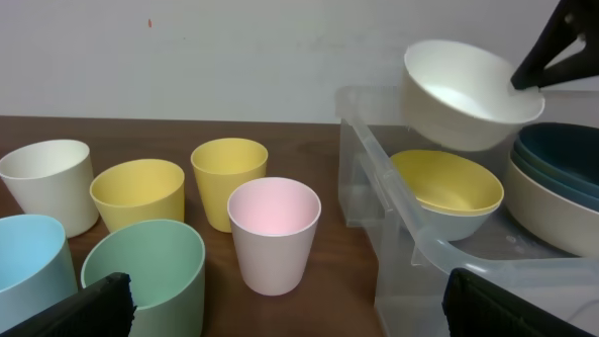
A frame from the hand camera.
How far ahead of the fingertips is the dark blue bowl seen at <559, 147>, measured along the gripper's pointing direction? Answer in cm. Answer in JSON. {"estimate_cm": 26.7}
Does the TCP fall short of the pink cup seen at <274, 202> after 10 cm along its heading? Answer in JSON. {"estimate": true}
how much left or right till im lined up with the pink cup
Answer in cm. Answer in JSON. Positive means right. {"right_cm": -0.7}
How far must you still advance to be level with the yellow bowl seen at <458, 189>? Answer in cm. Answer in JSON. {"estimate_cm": 25.8}
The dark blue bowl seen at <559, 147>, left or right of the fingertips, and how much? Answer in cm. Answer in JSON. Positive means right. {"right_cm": 30.9}
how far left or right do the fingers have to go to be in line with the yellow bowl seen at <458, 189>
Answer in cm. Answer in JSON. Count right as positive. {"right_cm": 20.3}
